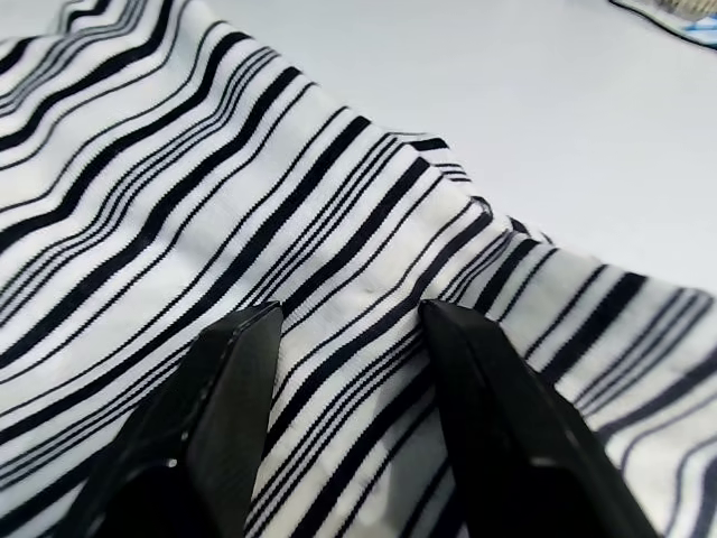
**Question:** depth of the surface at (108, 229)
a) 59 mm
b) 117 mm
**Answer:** b

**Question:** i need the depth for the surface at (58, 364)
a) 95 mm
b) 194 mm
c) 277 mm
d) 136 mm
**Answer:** a

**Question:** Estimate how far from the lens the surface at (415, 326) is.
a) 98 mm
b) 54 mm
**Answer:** a

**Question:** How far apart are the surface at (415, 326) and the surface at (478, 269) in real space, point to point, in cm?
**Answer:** 2.9 cm.

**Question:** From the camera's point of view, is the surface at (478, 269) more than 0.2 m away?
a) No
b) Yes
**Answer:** a

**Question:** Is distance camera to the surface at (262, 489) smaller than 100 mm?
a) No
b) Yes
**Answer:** b

